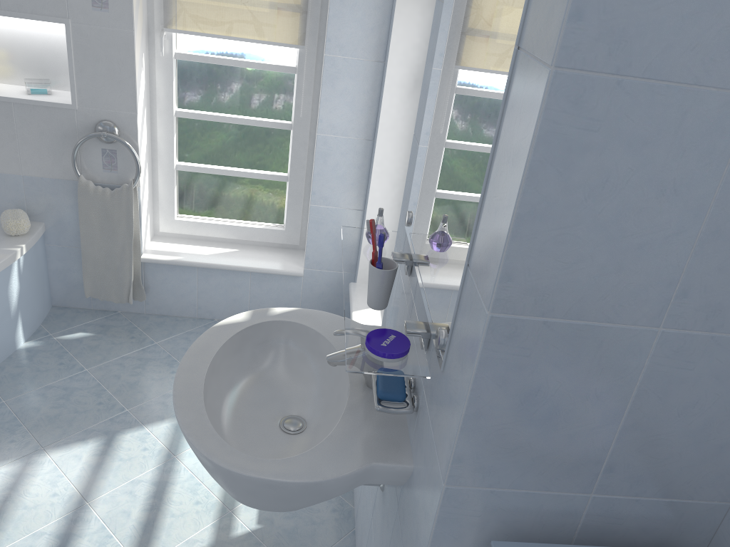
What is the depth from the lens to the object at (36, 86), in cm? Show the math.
Edges: (25, 86), (50, 86)
True size across the line of sight: about 10.9 cm
Apparent size = 50 - 25 = 25 px
Focal length: about 630 px
Distance = focal length * true size / apparent size = 630 * 10.9 / 25 = 274.7 cm
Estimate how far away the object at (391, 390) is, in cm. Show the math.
Edges: (376, 388), (405, 388)
True size across the line of sight: about 6.2 cm
Apparent size = 405 - 376 = 29 px
Distance = focal length * true size / apparent size = 630 * 6.2 / 29 = 134.7 cm
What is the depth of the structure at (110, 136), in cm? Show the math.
Edges: (72, 157), (138, 157)
True size across the line of sight: about 28.9 cm
Apparent size = 138 - 72 = 66 px
Distance = focal length * true size / apparent size = 630 * 28.9 / 66 = 275.9 cm
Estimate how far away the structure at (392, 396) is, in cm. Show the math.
Edges: (373, 398), (418, 398)
True size across the line of sight: about 9.3 cm
Apparent size = 418 - 373 = 45 px
Distance = focal length * true size / apparent size = 630 * 9.3 / 45 = 130.2 cm
